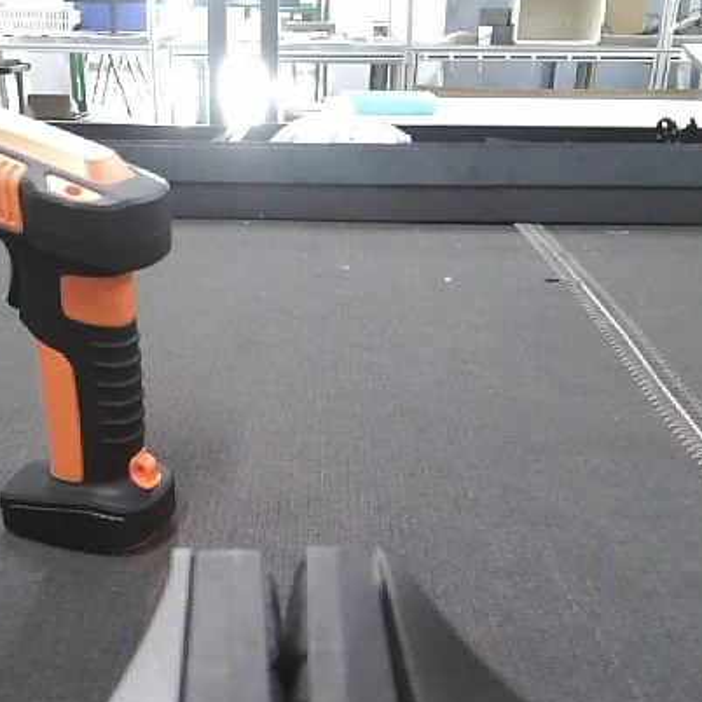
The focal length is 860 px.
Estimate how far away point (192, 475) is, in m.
0.43
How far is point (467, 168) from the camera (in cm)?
91.0
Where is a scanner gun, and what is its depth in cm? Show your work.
Pixel: (61, 318)
Opposite edges: (10, 112), (145, 544)
Apparent size = √((145 − 10)² + (544 − 112)²) = 453 px
True size ≈ 18.3 cm
Depth = focal length × true size ÷ apparent size = 860 × 18.3 ÷ 453 = 34.7 cm
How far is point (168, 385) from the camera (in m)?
0.54
